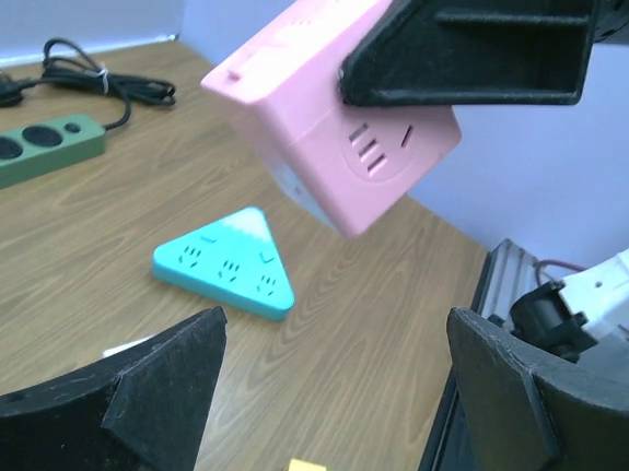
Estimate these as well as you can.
quick check: the teal triangular plastic power strip seen at (226, 261) left or right of the tool tip
Return JSON. Answer: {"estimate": "left"}
Determine whether the gripper is lined up with the pink square plastic plug-in adapter seen at (346, 161) to a tolerance of 1 inch. Return JSON. Answer: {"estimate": false}
How far forward must the end effector still travel before its fingertips draw even with the teal triangular plastic power strip seen at (226, 261)? I need it in inches. A rough figure will do. Return JSON. Answer: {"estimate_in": 8}
Does the TCP fall short of the pink square plastic plug-in adapter seen at (346, 161) after 2 inches along its heading? Return JSON. Answer: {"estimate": false}
